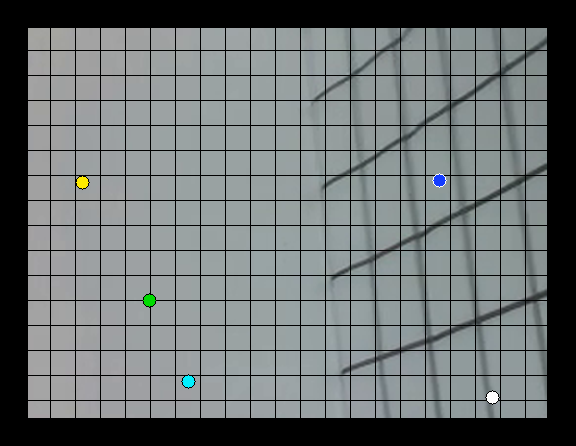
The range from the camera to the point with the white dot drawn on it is 18.9 in.
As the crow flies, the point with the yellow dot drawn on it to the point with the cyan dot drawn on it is 3.8 in.
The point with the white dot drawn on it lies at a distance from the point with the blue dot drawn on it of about 4.0 in.
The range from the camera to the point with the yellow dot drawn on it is 20.4 in.
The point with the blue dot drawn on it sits 20.6 in from the camera.
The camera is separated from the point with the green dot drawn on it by 20.4 in.
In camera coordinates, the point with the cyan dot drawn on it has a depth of 20.3 in.
